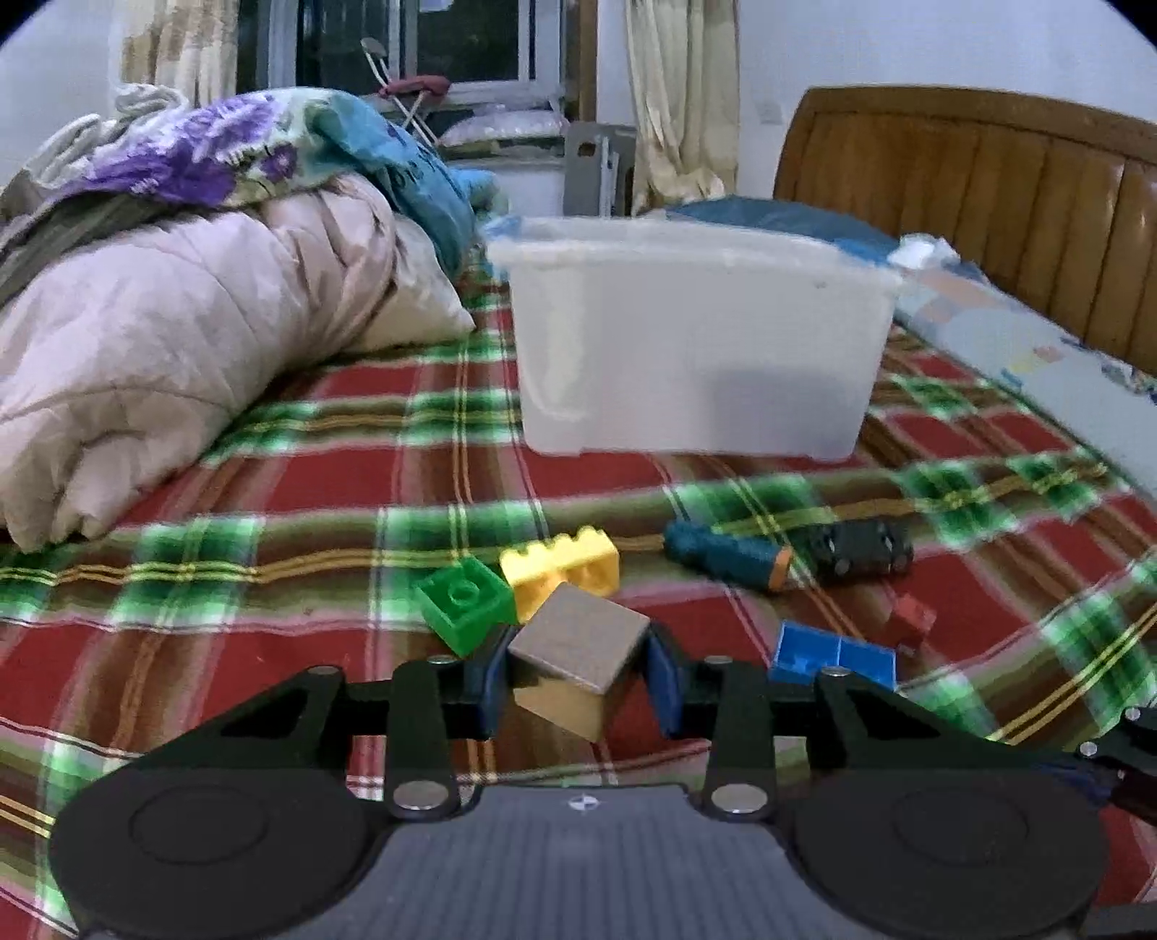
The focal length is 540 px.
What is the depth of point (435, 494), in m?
0.31
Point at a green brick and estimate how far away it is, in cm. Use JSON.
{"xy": [463, 604], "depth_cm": 21.3}
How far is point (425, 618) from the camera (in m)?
0.22
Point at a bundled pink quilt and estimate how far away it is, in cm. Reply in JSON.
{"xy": [181, 361], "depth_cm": 30.0}
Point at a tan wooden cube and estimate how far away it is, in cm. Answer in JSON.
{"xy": [578, 654], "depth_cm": 12.2}
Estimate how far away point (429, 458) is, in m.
0.34
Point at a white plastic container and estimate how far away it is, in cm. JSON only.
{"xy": [693, 361], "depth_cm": 31.4}
